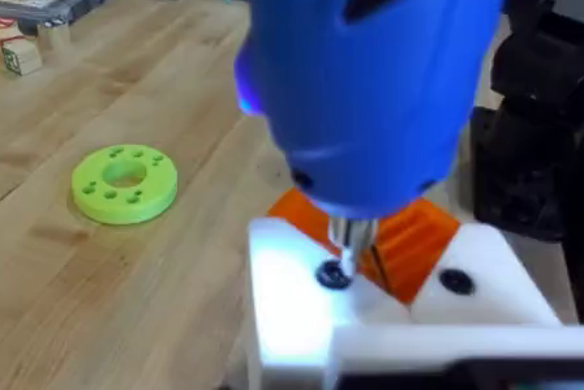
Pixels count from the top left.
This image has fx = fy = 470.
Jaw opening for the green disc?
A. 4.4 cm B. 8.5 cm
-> B.
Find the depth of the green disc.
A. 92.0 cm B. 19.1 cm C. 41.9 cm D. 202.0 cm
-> C.
